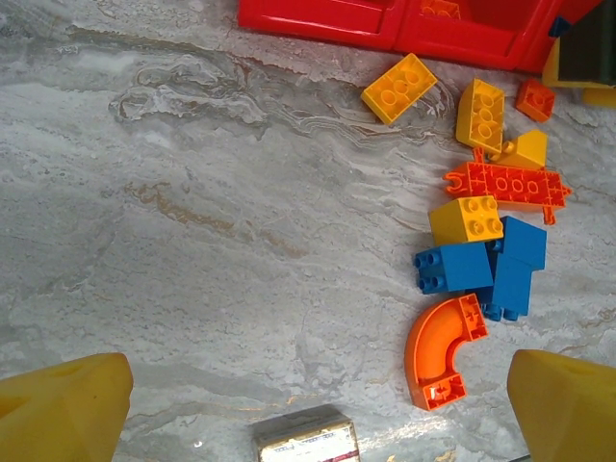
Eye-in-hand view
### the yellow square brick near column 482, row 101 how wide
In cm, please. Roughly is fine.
Best guess: 4 cm.

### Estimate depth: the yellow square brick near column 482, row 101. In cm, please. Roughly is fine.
31 cm or so.

